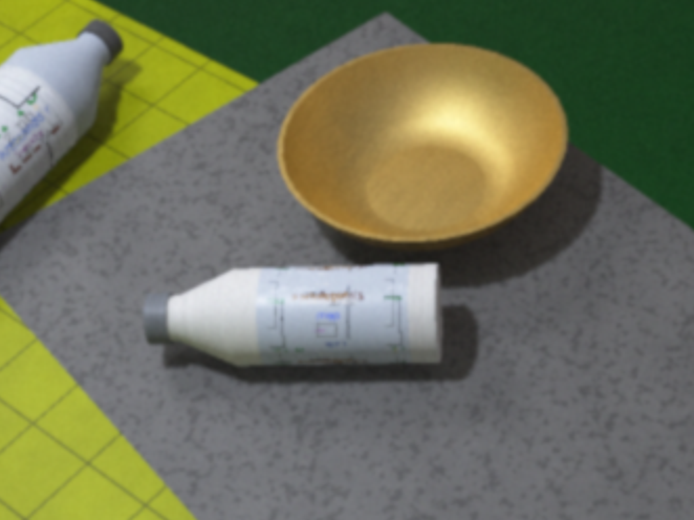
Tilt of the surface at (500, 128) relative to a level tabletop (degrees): 40
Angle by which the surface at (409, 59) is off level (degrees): 61
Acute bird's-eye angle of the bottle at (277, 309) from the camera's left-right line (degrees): 4
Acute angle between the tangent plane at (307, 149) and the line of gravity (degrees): 37
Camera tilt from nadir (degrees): 44
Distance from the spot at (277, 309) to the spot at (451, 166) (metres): 0.19
